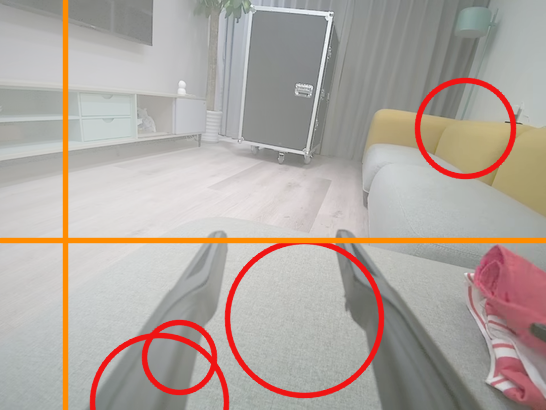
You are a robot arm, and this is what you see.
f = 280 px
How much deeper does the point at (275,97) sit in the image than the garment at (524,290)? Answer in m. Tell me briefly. That's about 2.3 m.
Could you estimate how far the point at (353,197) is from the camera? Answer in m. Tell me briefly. I'd say 2.0 m.
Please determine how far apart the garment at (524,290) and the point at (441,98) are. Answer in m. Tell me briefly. Straight line: 3.6 m.
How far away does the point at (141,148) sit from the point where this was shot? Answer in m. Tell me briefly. 2.5 m or so.
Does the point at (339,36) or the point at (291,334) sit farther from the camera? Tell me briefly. The point at (339,36) sits farther back.
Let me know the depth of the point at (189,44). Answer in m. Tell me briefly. Roughly 3.0 m.
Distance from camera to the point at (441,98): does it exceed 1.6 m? Yes
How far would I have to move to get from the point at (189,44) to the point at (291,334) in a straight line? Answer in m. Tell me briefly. It's about 3.4 m.
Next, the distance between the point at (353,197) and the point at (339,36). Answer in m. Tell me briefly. It's about 2.3 m.
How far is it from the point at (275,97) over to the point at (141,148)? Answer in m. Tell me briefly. Estimated: 1.3 m.
